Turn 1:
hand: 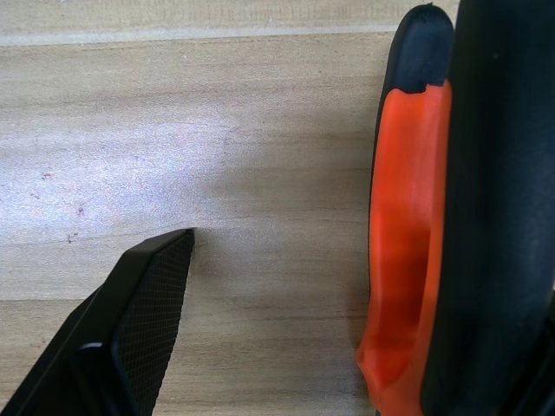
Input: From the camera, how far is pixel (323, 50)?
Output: 10.5cm.
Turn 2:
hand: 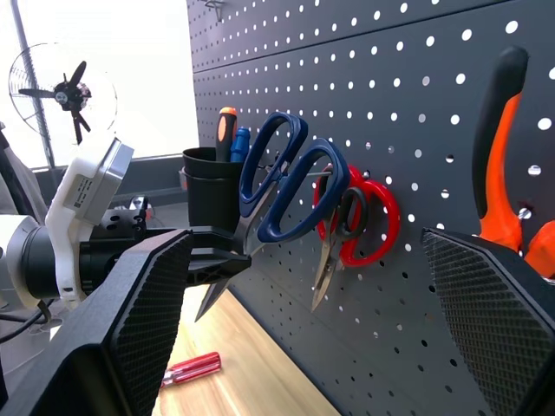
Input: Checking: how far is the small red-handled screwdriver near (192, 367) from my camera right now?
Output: 43.9cm.
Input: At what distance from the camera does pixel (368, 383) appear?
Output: 32.6cm.
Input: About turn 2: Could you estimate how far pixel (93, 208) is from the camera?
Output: 18.3cm.
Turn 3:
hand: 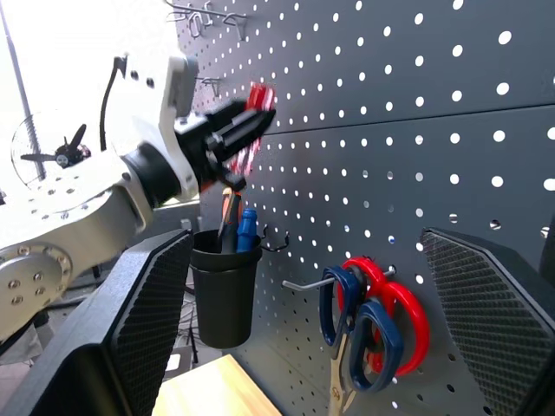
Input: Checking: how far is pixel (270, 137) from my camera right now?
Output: 36.3cm.
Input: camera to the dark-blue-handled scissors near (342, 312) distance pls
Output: 24.8cm.
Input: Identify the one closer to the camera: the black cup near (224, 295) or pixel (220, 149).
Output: Pixel (220, 149).
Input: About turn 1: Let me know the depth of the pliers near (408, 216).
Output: 9.0cm.
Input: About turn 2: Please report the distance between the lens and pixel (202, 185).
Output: 36.6cm.
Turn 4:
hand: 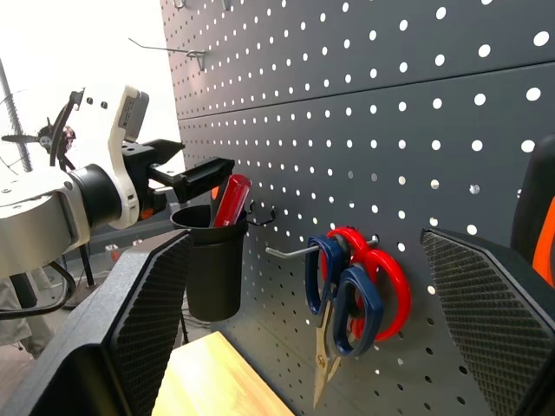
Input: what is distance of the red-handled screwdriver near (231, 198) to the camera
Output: 34.5cm.
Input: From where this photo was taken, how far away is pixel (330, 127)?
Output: 26.3cm.
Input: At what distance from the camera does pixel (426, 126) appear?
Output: 19.6cm.
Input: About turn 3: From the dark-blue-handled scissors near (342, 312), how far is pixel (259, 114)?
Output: 16.9cm.
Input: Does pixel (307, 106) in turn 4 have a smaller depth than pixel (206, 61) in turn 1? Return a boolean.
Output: False
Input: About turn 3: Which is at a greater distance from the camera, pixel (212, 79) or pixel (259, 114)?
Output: Pixel (212, 79).
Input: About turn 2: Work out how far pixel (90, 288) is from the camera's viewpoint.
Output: 20.6cm.
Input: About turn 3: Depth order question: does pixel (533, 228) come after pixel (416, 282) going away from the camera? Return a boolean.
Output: False
